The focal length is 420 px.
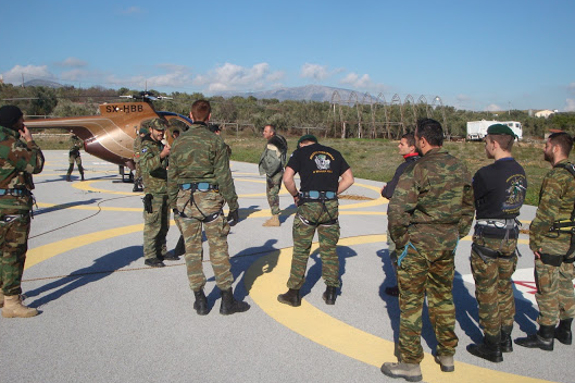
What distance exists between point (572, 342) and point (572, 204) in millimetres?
1482

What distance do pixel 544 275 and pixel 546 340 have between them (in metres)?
0.64

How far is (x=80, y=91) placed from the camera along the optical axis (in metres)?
74.0

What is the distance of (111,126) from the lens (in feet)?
49.1

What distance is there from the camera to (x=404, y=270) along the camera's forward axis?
3.63 metres

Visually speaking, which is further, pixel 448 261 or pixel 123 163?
pixel 123 163

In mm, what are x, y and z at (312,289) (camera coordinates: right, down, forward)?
(336, 1328, 5723)

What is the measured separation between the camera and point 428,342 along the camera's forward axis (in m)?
4.33

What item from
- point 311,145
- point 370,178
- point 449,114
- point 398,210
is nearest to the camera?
point 398,210

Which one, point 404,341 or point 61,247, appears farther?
point 61,247

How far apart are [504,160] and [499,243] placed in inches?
30.6

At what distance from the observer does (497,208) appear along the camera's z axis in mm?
3929

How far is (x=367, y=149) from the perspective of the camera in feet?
102

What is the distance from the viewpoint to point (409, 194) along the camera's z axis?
353cm

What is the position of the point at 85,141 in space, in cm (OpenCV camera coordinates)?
(-717, -175, 1504)

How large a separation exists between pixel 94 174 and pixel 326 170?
1691 centimetres

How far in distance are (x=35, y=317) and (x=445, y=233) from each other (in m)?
4.41

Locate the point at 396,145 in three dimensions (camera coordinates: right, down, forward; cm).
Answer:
(878, -374, 3431)

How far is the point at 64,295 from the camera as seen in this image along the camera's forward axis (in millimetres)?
5332

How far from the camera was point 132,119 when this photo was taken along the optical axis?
15208mm

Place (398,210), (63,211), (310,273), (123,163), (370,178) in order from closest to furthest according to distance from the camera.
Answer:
(398,210)
(310,273)
(63,211)
(123,163)
(370,178)

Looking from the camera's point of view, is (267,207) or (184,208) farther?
(267,207)

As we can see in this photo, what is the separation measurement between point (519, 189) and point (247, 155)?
989 inches
